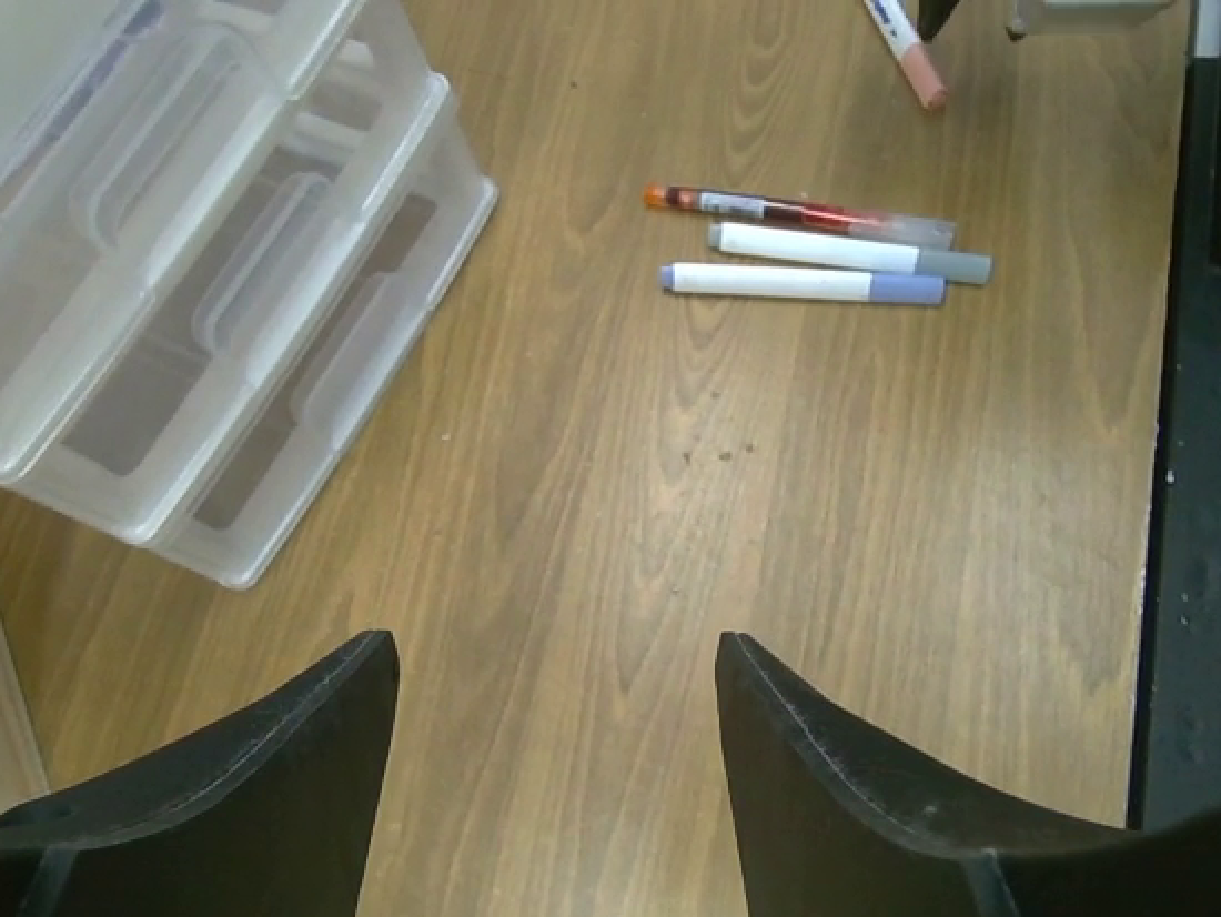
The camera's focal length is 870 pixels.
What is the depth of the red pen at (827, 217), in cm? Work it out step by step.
Actual span ≈ 14.0 cm
Opposite edges: (647, 190), (952, 237)
Span in the image = sqrt((952 - 647)^2 + (237 - 190)^2) = 309 px
Depth = focal length * actual span / span in the image = 870 * 14.0 / 309 = 39.4 cm
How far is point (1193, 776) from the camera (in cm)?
30.1
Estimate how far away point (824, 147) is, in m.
0.410
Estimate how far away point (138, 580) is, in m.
0.408
